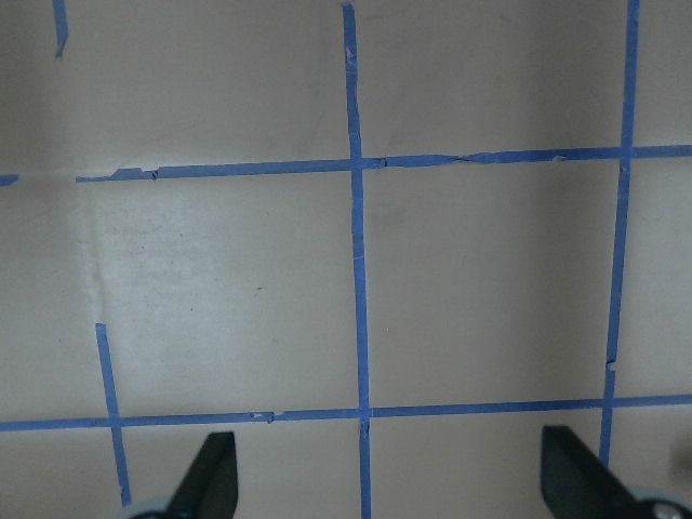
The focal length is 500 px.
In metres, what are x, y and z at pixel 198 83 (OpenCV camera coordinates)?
(-0.132, -0.149, 0.431)

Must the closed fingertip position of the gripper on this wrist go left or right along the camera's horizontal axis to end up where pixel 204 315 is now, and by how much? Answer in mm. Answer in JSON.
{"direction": "left", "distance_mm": 150}

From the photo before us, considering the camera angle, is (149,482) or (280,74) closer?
(280,74)

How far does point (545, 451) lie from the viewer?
0.142m

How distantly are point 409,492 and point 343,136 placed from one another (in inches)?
14.14

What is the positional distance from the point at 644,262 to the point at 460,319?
17.8cm

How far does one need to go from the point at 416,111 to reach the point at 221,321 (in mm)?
263

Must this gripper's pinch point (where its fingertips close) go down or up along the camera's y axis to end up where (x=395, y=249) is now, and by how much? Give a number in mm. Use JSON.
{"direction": "up", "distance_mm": 67}

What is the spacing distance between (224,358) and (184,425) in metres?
0.083

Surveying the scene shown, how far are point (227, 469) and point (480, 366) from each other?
0.384 m

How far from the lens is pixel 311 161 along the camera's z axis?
444 millimetres

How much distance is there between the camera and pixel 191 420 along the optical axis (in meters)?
0.493

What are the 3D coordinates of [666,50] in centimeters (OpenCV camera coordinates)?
(26.9, -17.6, 42.5)

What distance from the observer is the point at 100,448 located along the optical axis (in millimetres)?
500

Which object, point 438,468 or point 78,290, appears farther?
point 438,468

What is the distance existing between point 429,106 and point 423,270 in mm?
147

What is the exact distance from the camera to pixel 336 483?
50.8 centimetres

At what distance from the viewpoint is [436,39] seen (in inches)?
16.67

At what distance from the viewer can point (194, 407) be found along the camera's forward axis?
49.1 centimetres

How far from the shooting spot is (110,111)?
435 mm

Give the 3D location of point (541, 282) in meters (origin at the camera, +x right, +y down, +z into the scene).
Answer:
(0.176, 0.025, 0.465)

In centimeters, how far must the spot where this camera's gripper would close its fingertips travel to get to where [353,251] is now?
30.7

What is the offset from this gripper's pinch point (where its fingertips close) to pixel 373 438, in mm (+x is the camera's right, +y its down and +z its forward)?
(10, 121, 338)

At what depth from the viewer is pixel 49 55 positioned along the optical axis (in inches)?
16.77

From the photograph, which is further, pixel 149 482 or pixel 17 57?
pixel 149 482
